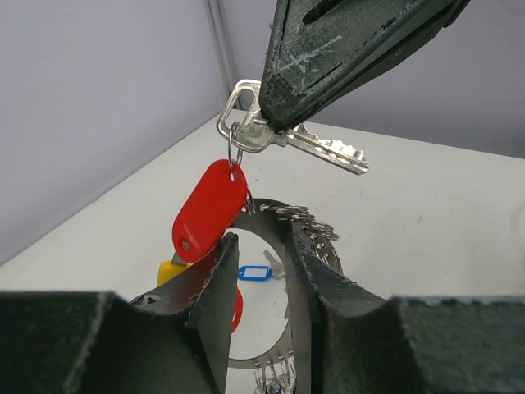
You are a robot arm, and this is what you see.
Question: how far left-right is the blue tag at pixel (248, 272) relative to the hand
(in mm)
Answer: left 20 millimeters

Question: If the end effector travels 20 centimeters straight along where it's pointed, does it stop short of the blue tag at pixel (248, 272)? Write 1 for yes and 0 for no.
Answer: 0

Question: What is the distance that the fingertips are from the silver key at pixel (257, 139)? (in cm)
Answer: 5.0 centimeters

